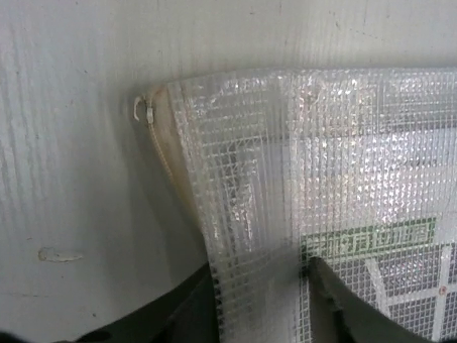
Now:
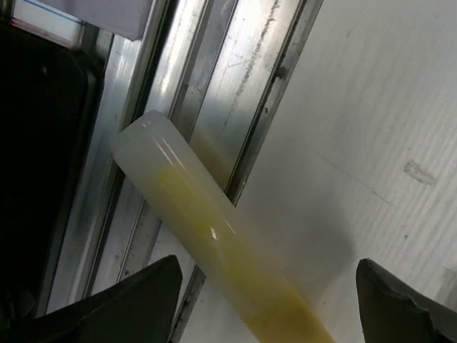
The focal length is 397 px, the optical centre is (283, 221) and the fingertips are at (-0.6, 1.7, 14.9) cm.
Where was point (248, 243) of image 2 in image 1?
out of view
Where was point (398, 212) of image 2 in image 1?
[65, 298]
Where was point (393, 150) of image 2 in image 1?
[12, 247]
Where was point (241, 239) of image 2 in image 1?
out of view
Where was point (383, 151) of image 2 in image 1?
[0, 253]
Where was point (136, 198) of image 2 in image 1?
out of view
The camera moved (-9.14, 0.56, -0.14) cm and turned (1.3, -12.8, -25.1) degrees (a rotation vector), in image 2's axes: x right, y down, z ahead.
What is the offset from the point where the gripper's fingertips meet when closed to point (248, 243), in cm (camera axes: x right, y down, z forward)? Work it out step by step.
In image 1: out of view, so can't triangulate
Depth by eye: about 13.7 cm
Right of the camera = (x - centre x) * depth / focal length = (248 - 283) * 13.7 / 397 = -1.2 cm
Down from the camera = (y - centre y) * depth / focal length = (243 - 221) * 13.7 / 397 = 0.8 cm
Offset = (right, down, depth) - fingertips = (-1.2, 0.8, 13.7) - (-0.6, 1.7, 14.9) = (-0.6, -0.9, -1.2) cm
Would closing now pinch that exact spot? maybe
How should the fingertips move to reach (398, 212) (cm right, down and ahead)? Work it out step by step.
In image 1: (65, 298)
Lens distortion: small
Without the rotation = (65, 298) rotated by (-1.3, 12.8, 25.1) degrees = (154, 227)
Disparity in x = 154 - 398 = -244 px
Pixels from centre = 154 - 283 = -129 px
Depth = (focal length * move right - pixels from centre * move ahead) / disparity = (397 * (-9.14) - (-129) * (-0.14)) / (-244) = (-3628.58 - 18.06) / (-244) = -3646.64 / (-244) = 14.9 cm
Right of the camera = (x - centre x) * depth / focal length = (398 - 283) * 14.9 / 397 = 4.3 cm
Down from the camera = (y - centre y) * depth / focal length = (212 - 221) * 14.9 / 397 = -0.3 cm
Offset = (right, down, depth) - fingertips = (4.3, -0.3, 14.9) - (-0.6, 1.7, 14.9) = (4.9, -2.0, 0.0) cm
Would closing now pinch that exact spot? no
